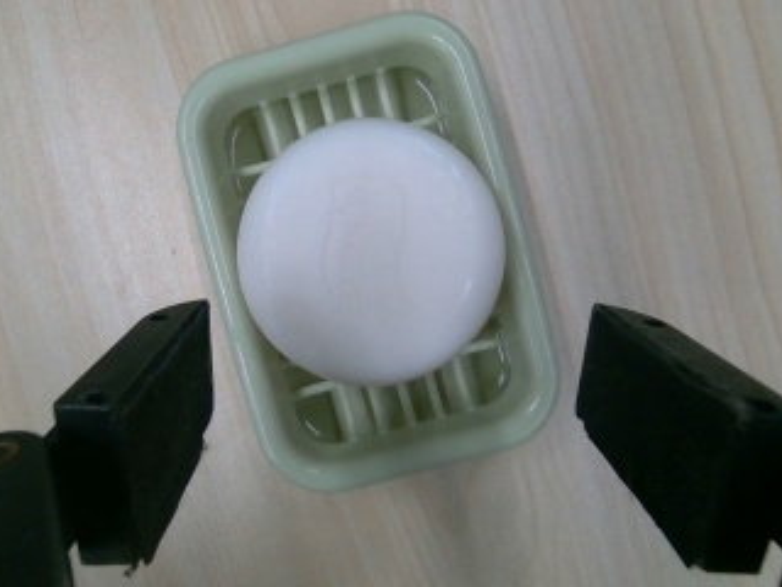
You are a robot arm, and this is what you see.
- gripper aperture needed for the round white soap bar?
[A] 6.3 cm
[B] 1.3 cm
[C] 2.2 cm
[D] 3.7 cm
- [A]
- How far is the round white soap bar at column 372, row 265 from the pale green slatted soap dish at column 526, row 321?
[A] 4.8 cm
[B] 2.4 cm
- [A]
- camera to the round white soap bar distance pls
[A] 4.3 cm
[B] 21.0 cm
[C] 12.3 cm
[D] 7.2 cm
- [C]
